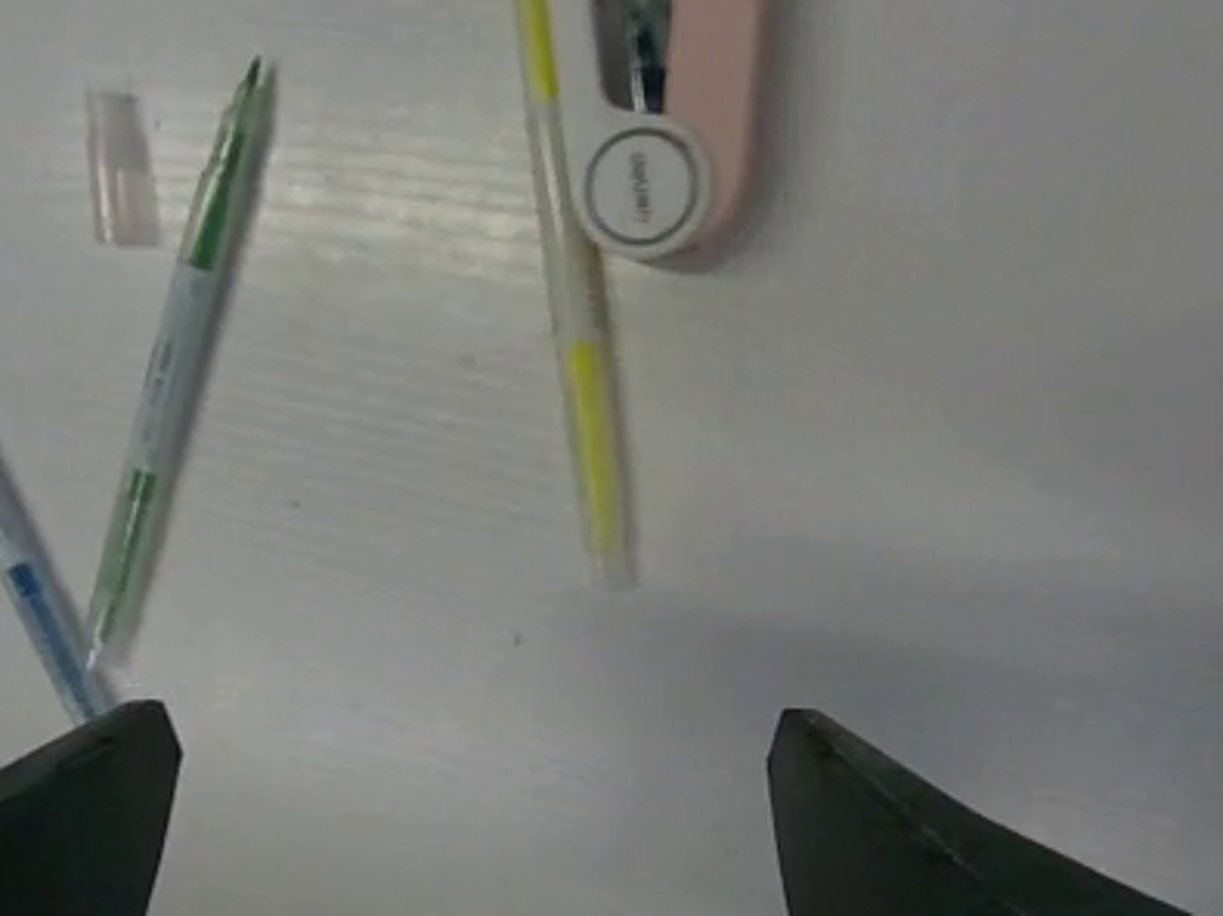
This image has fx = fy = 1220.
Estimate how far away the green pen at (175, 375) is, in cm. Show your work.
True size: about 14.6 cm
Edges: (101, 663), (257, 60)
Apparent size = sqrt((257 - 101)^2 + (663 - 60)^2) = 623 px
Distance from the camera = focal length * true size / apparent size = 1220 * 14.6 / 623 = 28.6 cm
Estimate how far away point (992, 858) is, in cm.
9.5
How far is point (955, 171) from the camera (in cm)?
23.2
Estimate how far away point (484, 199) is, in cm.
25.4
